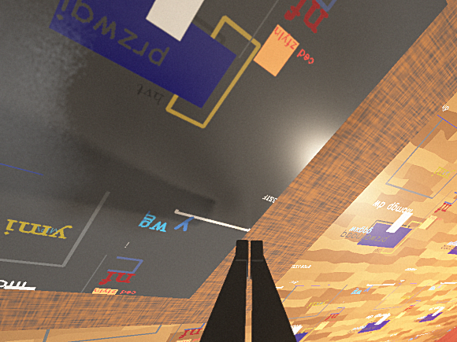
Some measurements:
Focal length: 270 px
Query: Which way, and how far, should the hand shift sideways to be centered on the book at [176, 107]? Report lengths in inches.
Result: 1.2 inches to the left
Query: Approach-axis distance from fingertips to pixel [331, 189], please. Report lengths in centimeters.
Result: 5.1 centimeters
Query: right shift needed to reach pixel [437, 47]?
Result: Yep
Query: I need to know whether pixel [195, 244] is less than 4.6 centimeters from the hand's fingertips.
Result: Yep
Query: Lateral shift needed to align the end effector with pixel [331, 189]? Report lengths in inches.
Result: 2.3 inches to the right
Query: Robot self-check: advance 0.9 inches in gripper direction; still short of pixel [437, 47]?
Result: Yep
